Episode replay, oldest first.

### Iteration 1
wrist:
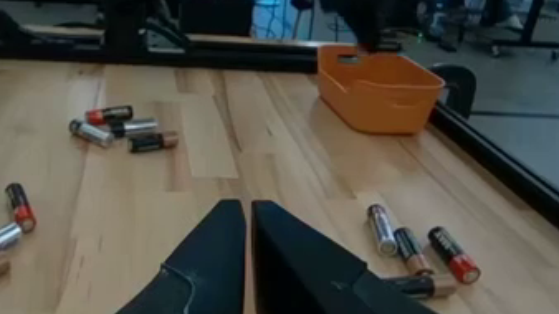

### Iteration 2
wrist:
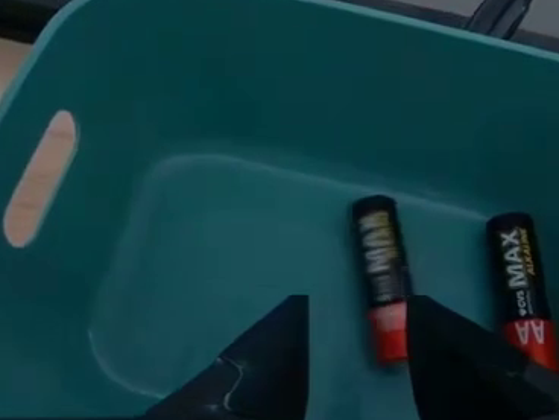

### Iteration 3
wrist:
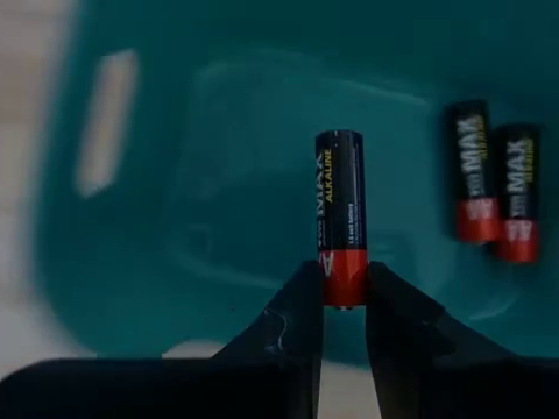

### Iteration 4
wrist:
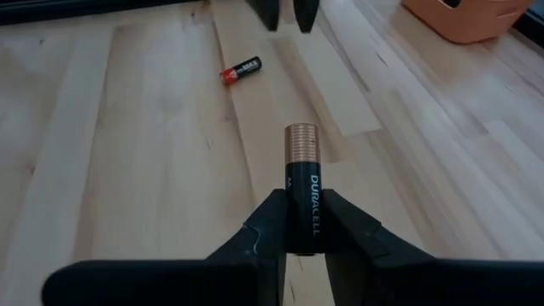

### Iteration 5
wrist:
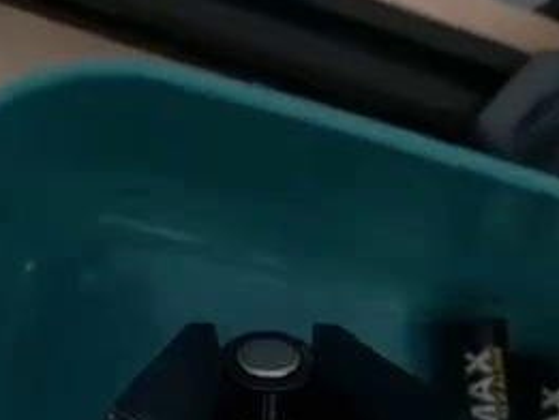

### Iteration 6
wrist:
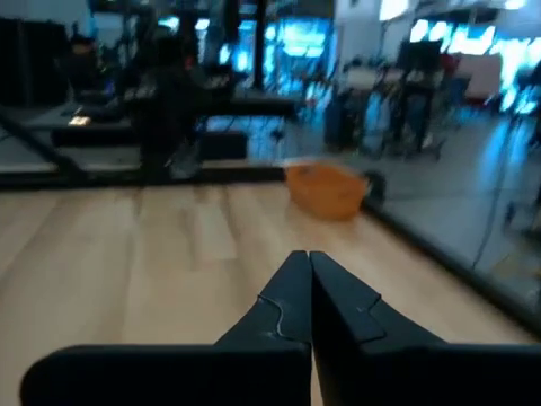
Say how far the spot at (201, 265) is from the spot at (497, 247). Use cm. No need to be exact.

262 centimetres

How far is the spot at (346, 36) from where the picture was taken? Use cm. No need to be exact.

493 centimetres

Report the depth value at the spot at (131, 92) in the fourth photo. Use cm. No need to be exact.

30 centimetres

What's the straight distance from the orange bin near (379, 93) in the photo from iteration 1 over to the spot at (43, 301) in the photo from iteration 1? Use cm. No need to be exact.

40 centimetres

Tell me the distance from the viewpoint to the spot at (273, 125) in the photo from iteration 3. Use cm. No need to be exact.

14 centimetres

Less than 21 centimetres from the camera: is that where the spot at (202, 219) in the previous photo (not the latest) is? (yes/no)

yes

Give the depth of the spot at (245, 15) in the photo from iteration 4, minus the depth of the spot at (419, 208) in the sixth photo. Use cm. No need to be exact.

-273 centimetres

